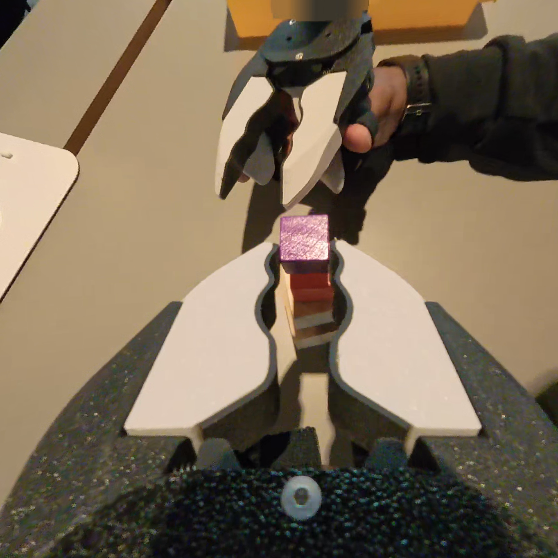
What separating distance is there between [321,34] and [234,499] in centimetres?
25.8

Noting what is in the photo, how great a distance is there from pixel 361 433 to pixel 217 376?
0.111 ft

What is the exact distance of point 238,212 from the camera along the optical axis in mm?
321

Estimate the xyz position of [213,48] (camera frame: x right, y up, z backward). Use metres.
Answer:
(-0.075, 0.274, -0.393)

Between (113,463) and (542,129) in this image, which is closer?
(113,463)

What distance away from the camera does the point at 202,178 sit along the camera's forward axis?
1.111ft

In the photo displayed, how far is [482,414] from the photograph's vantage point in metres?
0.064

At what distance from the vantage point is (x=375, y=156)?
1.051 ft

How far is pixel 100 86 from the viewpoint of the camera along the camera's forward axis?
39.6 centimetres

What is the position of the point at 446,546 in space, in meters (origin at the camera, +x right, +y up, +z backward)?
(0.023, -0.037, -0.044)

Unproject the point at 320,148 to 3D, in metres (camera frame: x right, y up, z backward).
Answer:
(0.025, 0.076, -0.189)

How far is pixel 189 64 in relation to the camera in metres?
0.389

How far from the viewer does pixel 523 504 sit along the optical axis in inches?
2.00

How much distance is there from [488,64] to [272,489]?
1.116 ft

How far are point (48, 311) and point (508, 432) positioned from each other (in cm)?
35.5

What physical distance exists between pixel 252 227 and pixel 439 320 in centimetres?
24.4

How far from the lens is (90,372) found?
0.959 feet

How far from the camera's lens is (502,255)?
273 mm

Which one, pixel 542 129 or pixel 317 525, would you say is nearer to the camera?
pixel 317 525

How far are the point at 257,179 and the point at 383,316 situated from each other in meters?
0.190
